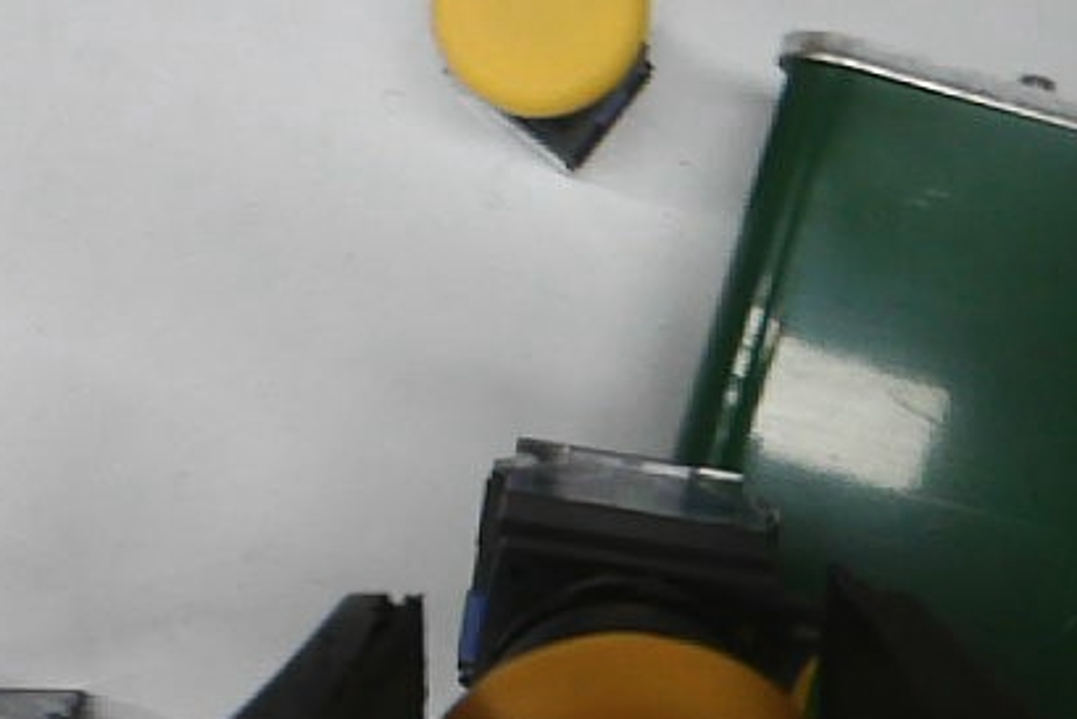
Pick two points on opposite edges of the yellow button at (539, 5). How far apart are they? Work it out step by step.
Real span ≈ 3.7 cm
Opposite edges: (433, 5), (646, 5)
Apparent span = 646 - 433 = 213 px
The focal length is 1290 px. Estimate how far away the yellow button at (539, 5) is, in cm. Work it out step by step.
Distance = focal length * real span / apparent span = 1290 * 3.7 / 213 = 22.4 cm
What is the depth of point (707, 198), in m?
0.300
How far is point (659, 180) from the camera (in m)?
0.299
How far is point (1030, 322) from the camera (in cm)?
23.3
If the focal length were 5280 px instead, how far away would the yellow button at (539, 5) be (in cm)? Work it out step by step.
Distance = focal length * real span / apparent span = 5280 * 3.7 / 213 = 91.7 cm
